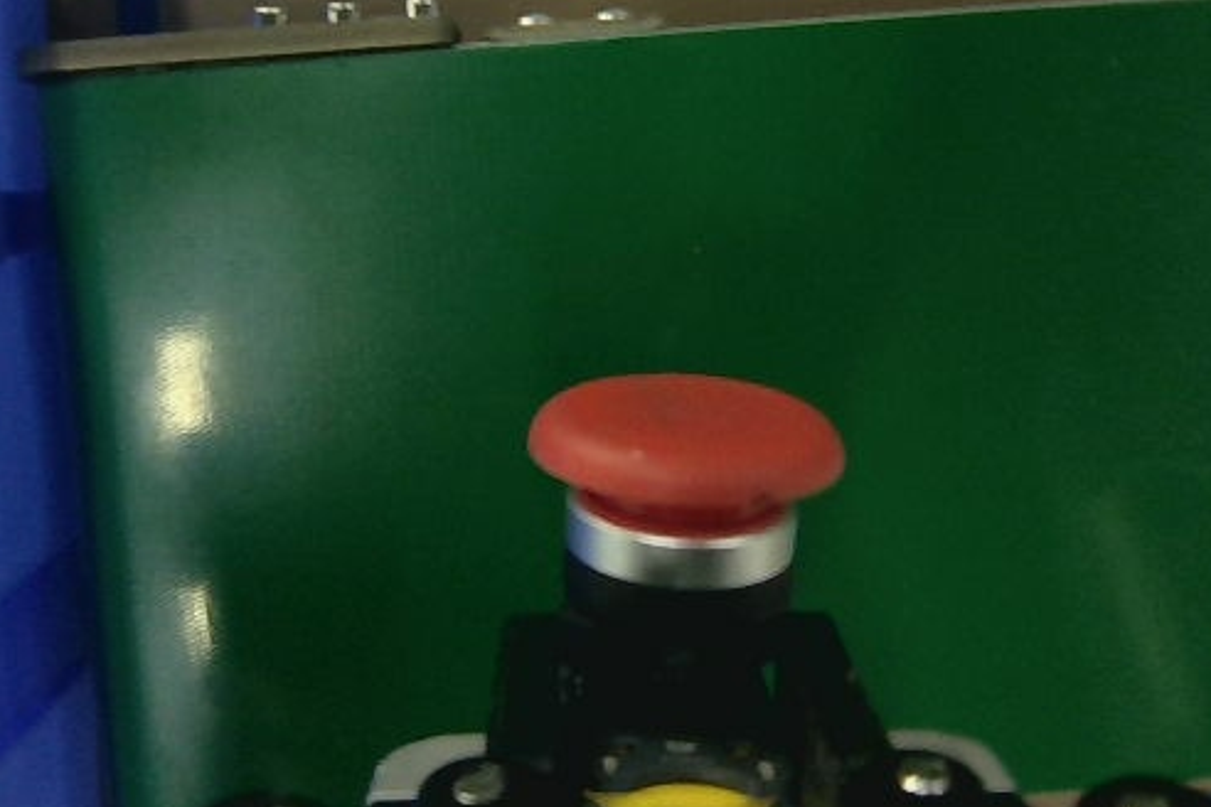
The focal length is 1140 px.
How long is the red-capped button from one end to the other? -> 0.042 m.
